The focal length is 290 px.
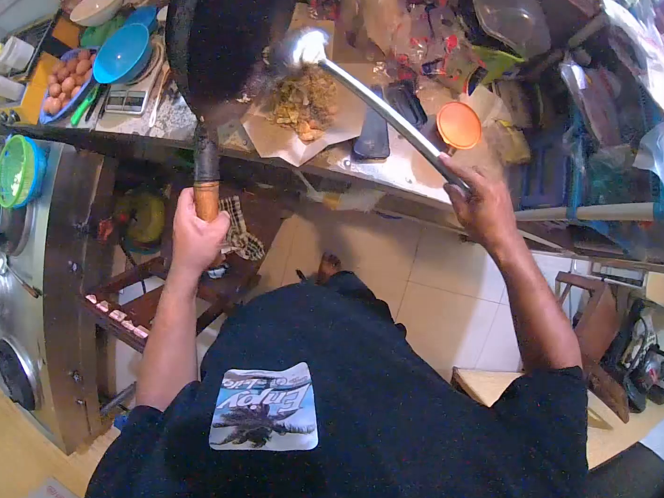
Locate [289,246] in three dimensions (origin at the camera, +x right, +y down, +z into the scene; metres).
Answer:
(-0.198, -0.013, 1.365)

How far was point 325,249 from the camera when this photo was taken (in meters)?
1.38

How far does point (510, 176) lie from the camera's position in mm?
558

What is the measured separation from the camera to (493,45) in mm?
404

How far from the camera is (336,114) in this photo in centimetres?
53.4

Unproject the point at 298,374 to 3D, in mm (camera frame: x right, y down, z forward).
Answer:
(-29, 120, 259)

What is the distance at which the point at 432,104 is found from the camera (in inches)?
21.93

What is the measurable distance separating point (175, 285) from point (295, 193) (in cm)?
104.9

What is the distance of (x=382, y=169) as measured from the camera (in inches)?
22.42

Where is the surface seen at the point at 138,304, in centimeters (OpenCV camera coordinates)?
(-50.9, 15.7, 64.3)

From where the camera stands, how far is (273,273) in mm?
1342

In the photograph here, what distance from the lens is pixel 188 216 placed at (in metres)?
0.36

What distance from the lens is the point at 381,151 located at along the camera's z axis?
0.55 meters
